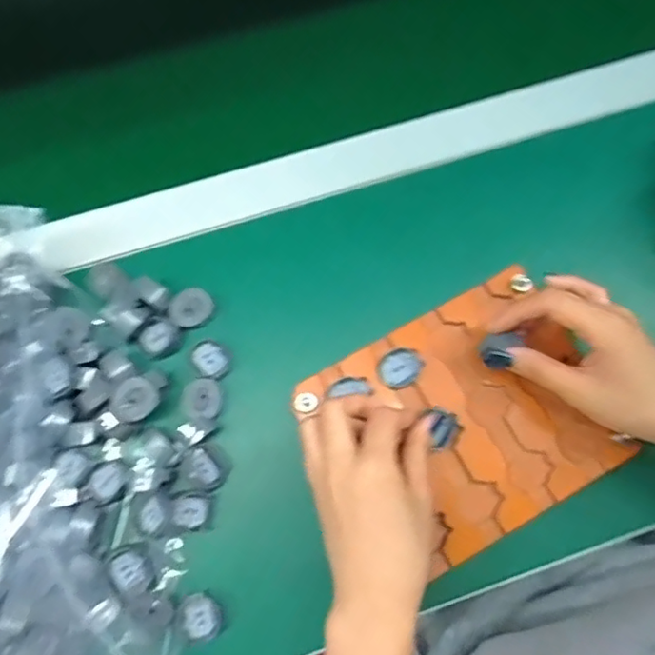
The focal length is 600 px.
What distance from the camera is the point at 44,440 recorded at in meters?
0.38

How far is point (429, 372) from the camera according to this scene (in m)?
0.41

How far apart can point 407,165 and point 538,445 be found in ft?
0.81

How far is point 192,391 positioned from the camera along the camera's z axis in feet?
1.30

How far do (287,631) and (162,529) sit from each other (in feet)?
0.35

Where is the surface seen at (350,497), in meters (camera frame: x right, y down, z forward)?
(0.013, 0.092, 0.328)

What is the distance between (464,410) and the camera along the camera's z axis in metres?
0.40

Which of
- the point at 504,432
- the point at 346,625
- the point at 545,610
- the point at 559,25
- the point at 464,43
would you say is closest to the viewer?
the point at 346,625

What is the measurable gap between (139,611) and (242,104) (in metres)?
0.76

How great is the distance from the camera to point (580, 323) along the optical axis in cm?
34.8

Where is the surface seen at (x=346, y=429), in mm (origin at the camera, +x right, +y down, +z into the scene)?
(11, 59, 349)

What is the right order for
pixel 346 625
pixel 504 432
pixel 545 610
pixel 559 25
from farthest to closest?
pixel 559 25 > pixel 504 432 > pixel 545 610 > pixel 346 625

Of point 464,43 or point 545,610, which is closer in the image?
point 545,610

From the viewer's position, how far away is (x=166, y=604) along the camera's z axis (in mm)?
370

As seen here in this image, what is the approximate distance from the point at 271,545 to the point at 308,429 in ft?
0.30

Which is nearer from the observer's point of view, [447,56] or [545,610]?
[545,610]

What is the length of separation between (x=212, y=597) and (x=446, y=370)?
210mm

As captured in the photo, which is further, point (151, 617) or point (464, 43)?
point (464, 43)

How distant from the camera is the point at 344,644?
322 millimetres

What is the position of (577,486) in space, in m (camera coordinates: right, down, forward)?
(0.161, 0.102, 0.389)

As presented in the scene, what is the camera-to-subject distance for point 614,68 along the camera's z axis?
0.47 meters

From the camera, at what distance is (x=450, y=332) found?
0.41 metres

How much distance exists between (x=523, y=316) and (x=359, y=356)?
0.11 m
